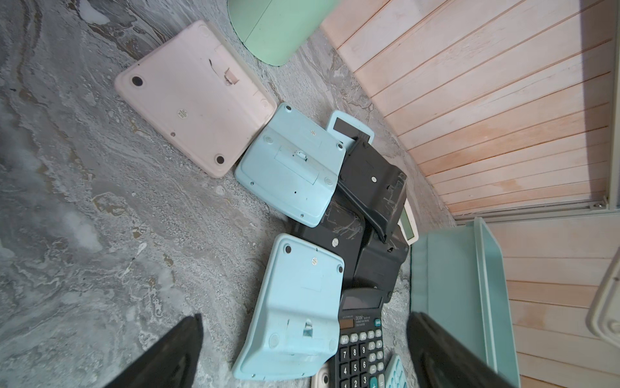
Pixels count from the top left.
In the tool frame, the black calculator seen at x=358, y=362 is offset from the fingertips by 7.4 cm to the right, 23.4 cm down and 10.8 cm forward.
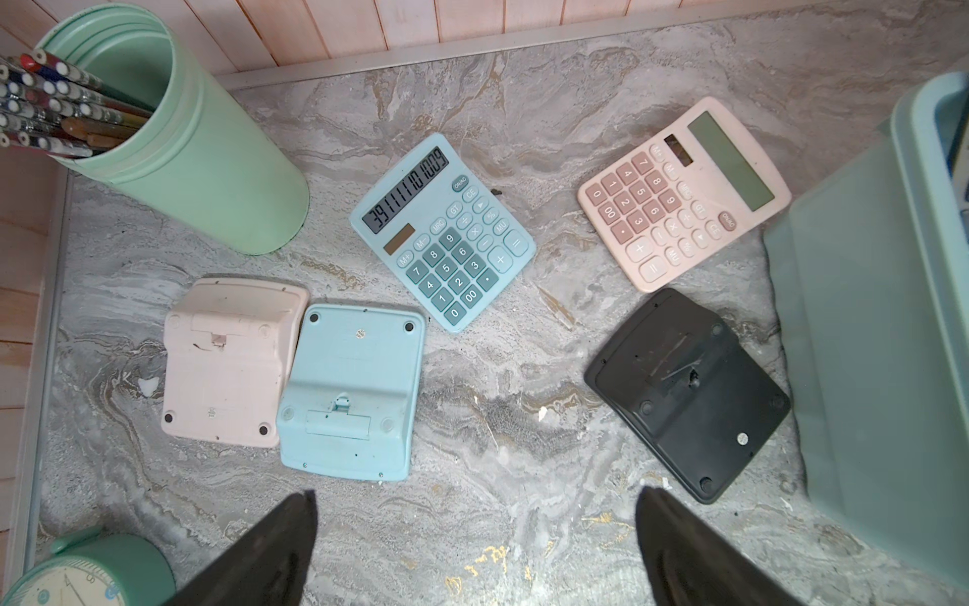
In the tool frame, the pink calculator seen at x=694, y=188 is offset from the fingertips by 20.2 cm to the right, 4.1 cm up and 26.4 cm forward.
